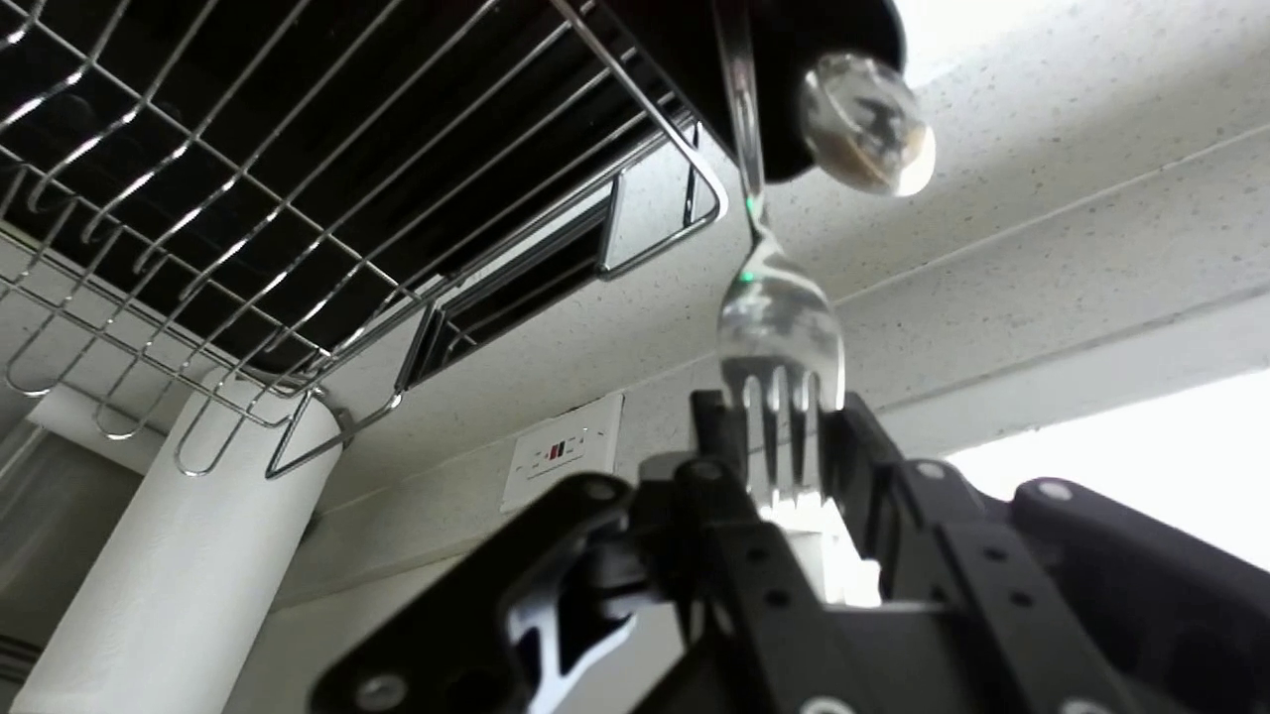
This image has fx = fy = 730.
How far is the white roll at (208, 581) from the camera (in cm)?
55.0
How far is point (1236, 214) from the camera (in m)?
0.377
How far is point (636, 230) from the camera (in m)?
0.319
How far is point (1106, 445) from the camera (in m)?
0.353
